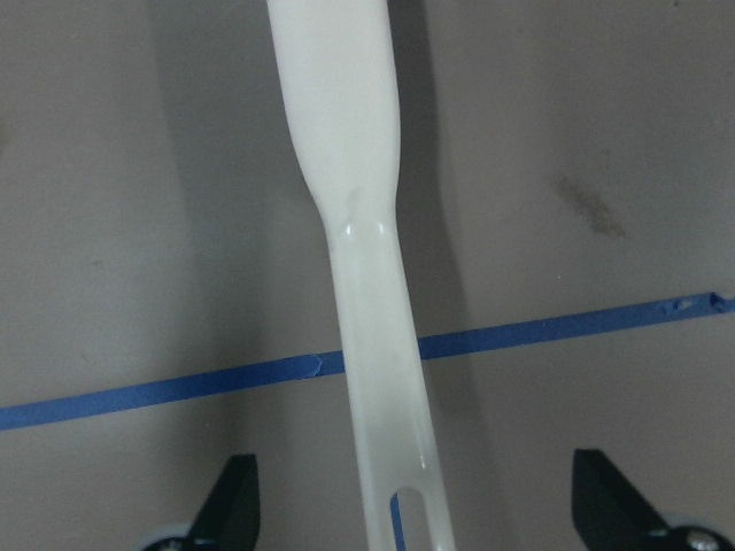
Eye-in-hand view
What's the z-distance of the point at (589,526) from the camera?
135 mm
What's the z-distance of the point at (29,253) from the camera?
228 mm
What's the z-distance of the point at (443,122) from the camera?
224 mm
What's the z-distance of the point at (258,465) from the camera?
233 mm
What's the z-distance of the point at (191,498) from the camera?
235 mm
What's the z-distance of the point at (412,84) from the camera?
223 mm
